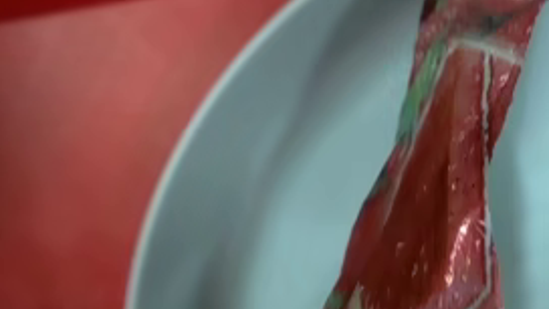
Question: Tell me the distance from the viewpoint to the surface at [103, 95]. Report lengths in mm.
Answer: 145 millimetres

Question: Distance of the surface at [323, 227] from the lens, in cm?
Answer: 12.9 centimetres

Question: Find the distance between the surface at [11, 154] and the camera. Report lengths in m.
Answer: 0.156 metres

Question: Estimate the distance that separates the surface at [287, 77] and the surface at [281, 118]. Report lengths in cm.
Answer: 0.8 centimetres

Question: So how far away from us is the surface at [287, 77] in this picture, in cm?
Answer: 11.2 centimetres

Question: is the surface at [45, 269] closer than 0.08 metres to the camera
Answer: no

